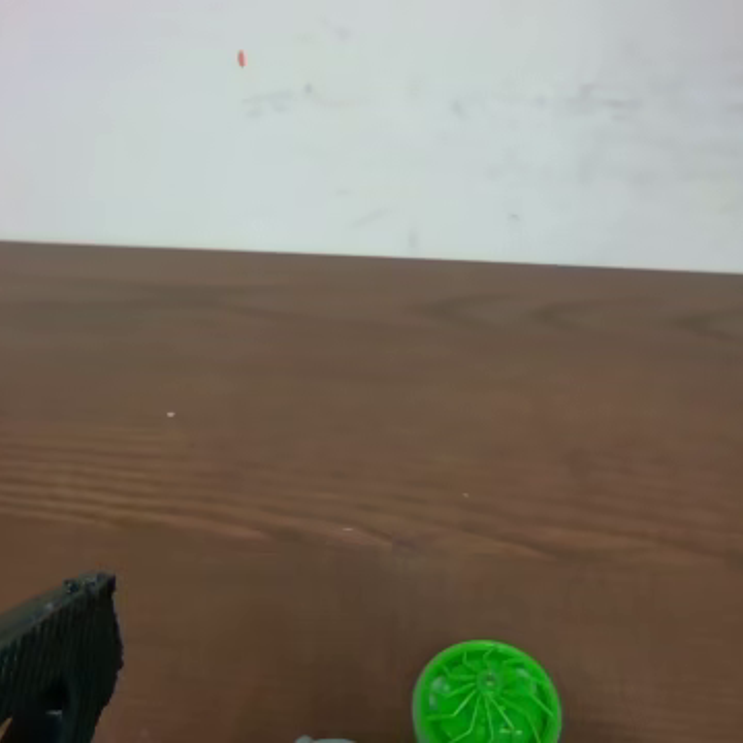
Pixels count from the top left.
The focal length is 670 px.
Find the offset of the green round toy located at (488, 698) from the fingertip point, expressed in the gripper frame. -> Right 2.1 centimetres; down 12.9 centimetres; forward 8.6 centimetres.
